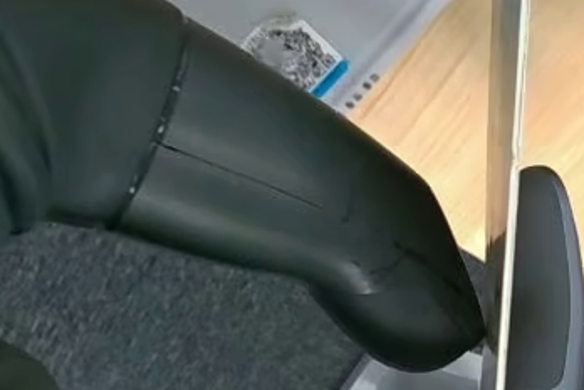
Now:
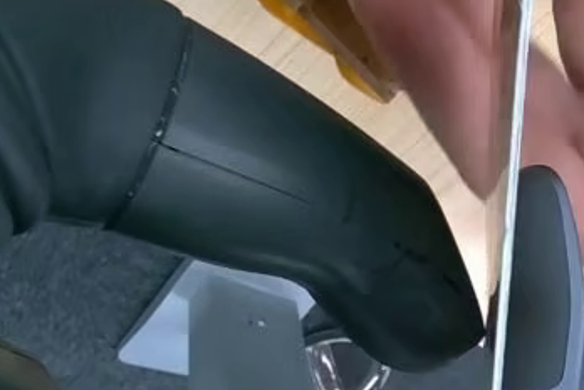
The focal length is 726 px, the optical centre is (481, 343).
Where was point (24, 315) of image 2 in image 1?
out of view
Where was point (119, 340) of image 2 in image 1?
out of view
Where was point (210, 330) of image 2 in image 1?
out of view
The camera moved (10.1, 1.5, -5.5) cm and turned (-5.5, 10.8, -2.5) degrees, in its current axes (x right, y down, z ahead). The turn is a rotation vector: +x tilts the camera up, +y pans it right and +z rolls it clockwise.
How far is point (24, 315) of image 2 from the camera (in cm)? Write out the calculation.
Match in image 1: out of view, so can't triangulate
Depth by eye ~ 128.5 cm
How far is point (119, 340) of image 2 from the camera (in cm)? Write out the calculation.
Match in image 1: out of view, so can't triangulate
Depth by eye ~ 142.3 cm
